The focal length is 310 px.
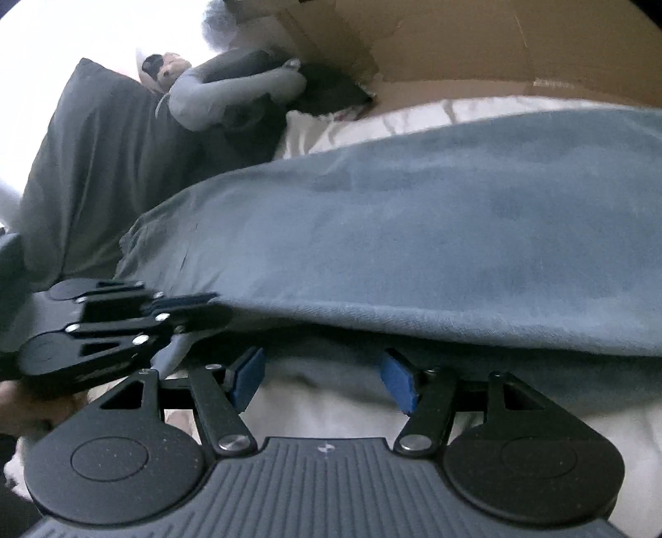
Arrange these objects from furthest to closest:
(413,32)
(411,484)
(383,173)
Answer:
(413,32) > (383,173) > (411,484)

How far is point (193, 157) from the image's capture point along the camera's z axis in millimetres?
533

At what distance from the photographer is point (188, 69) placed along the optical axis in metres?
0.53

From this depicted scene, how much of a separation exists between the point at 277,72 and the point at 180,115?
207 millimetres

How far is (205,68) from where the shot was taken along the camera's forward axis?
1.734 feet

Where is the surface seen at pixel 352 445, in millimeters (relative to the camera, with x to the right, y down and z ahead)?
(4, 35, 59)

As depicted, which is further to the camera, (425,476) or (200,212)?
(200,212)

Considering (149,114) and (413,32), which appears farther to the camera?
(149,114)

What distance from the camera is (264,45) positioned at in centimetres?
53.8

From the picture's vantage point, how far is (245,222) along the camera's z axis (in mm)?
376

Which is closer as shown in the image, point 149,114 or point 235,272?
point 235,272

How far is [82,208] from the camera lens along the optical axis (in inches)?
19.47

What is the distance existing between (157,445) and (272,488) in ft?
0.09

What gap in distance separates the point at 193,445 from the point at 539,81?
0.47 meters

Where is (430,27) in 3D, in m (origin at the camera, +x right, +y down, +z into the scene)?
(0.139, -0.367, 0.315)

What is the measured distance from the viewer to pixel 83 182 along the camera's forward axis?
18.97 inches

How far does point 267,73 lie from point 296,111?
116 mm

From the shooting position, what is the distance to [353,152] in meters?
0.31

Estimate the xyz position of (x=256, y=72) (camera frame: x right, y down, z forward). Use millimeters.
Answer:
(-177, -472, 564)

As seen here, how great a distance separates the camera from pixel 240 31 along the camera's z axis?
19.94 inches

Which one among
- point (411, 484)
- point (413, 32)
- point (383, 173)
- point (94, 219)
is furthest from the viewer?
point (94, 219)

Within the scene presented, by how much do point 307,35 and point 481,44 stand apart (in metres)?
0.37

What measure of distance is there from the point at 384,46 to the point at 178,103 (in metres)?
0.40
